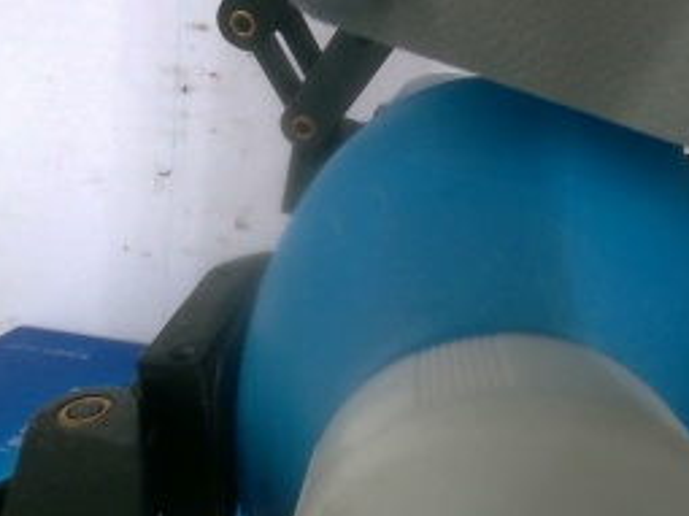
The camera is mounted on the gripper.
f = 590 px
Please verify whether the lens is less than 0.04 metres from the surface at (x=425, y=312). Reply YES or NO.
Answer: NO
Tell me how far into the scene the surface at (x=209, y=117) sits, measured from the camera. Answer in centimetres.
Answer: 31.0
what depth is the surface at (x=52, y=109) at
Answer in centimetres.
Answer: 31.5
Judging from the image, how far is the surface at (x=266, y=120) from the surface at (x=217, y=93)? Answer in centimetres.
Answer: 2.8
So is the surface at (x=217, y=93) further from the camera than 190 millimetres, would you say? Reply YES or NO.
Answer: YES
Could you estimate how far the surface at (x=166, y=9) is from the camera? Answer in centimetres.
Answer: 30.1
